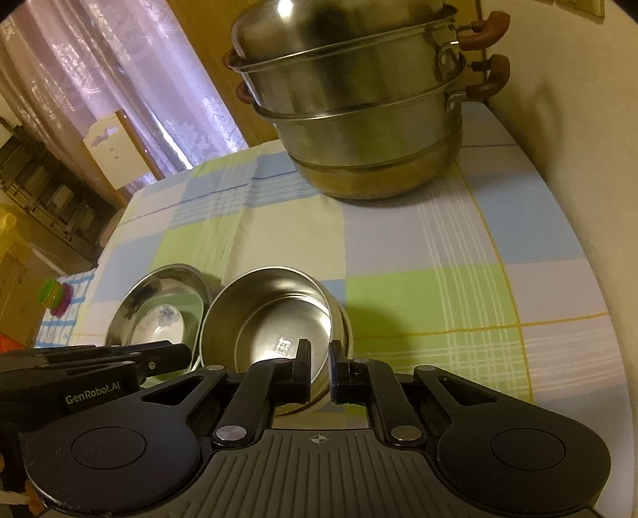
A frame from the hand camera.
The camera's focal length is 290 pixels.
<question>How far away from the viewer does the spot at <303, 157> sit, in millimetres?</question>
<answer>352 millimetres</answer>
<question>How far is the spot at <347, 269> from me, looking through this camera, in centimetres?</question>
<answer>34.3 centimetres</answer>
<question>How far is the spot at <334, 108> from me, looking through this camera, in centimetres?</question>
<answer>26.6 centimetres</answer>
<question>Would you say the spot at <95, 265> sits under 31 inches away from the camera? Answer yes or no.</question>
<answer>No</answer>
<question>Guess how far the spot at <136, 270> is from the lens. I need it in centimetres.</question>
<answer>48.8 centimetres</answer>
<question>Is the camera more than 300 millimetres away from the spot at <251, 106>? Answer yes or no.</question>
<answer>Yes</answer>
